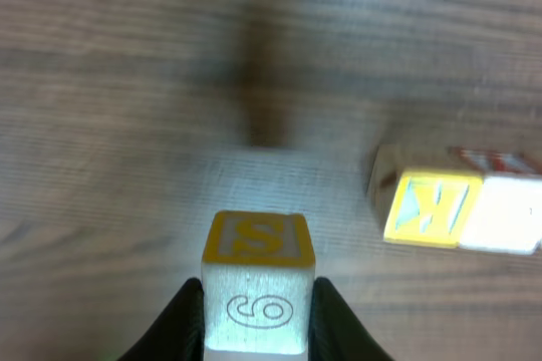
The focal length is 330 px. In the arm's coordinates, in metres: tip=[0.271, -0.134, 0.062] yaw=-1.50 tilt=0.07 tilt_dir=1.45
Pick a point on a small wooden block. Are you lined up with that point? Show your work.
Small wooden block: at (259, 270)
Going straight down, the gripper lands at: (249, 296)
Offset right in the picture ≈ 0.003 m
Offset up in the picture ≈ 0.015 m
Picture right, in the arm's axes = (cos(yaw), sin(yaw)) = (cos(-1.50), sin(-1.50)) = (0.071, -0.997)
Picture up, in the arm's axes = (-sin(yaw), cos(yaw)) = (0.997, 0.071)
Move = offset right × picture right + offset up × picture up = 0.003 × (0.071, -0.997) + 0.015 × (0.997, 0.071) = (0.015, -0.002) m
New position = tip + move = (0.271, -0.134) + (0.015, -0.002) = (0.286, -0.136) m
Length of the move = √(0.015² + (-0.002)²) = 0.015 m
Lined up (within 0.02 m)? 0.015 < 0.02, so yes
